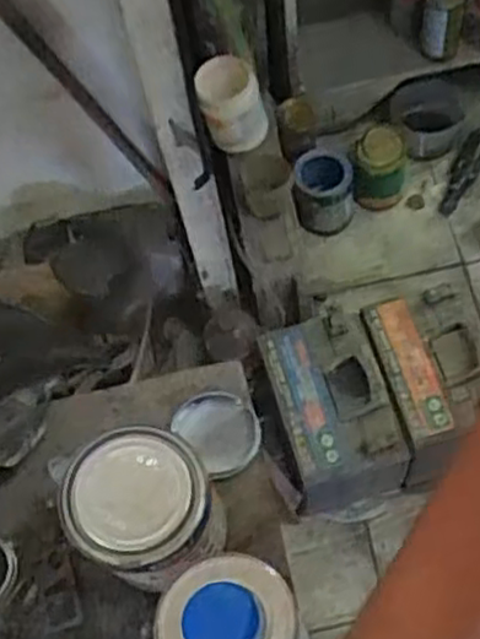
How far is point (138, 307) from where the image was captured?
1543mm

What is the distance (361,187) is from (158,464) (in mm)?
1189

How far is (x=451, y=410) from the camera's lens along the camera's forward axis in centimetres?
128.2

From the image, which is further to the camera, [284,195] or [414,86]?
[414,86]

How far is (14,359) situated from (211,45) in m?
0.804

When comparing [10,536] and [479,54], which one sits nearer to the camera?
[10,536]

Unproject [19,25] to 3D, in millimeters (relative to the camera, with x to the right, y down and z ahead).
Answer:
(-267, -357, 1119)

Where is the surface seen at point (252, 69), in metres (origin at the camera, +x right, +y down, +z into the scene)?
(0.025, -0.433, 1.546)

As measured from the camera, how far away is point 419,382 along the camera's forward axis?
1.312m

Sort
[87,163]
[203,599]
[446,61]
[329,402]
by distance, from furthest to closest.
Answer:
[446,61] > [87,163] > [329,402] > [203,599]

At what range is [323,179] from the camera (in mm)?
1645

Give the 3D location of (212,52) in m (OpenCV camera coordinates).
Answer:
(-0.042, -0.446, 1.500)

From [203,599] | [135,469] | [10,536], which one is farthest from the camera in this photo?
[10,536]

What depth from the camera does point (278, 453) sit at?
4.691 ft

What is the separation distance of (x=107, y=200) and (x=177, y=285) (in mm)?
187

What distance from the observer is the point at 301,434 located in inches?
50.41

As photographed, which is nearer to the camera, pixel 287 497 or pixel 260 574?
pixel 260 574

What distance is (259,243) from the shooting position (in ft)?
4.798

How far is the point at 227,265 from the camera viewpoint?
138.3 centimetres

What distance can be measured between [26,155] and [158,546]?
0.945 meters

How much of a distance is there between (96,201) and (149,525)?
988 mm

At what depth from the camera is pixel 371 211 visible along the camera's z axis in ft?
5.757

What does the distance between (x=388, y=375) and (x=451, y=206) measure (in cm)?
56.1
